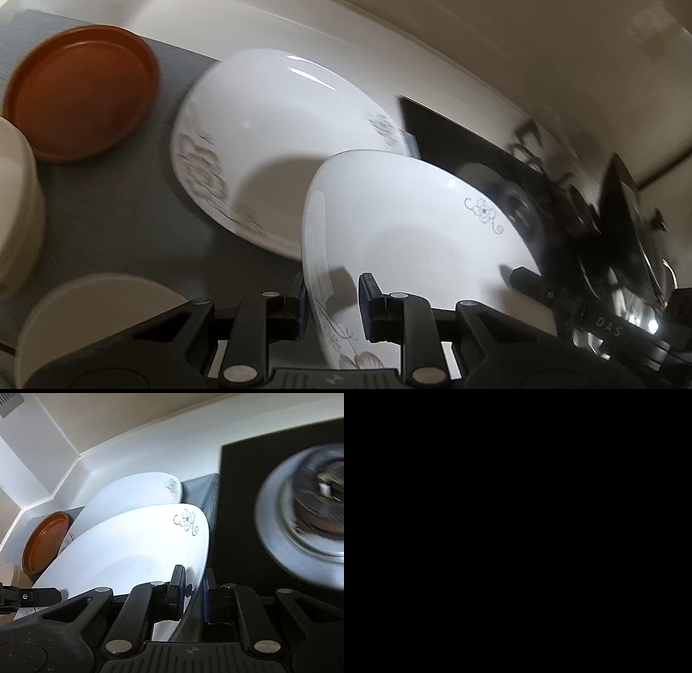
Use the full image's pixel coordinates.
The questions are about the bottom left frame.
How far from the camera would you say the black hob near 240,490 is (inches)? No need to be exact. Around 12 inches.
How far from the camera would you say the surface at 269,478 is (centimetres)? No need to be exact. 29 centimetres, roughly.
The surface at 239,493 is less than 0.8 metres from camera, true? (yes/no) Yes.
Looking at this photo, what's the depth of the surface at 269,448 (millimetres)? The surface at 269,448 sits about 327 millimetres away.
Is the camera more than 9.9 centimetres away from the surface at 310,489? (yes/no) Yes.
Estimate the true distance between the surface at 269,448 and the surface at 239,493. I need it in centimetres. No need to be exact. approx 9 centimetres
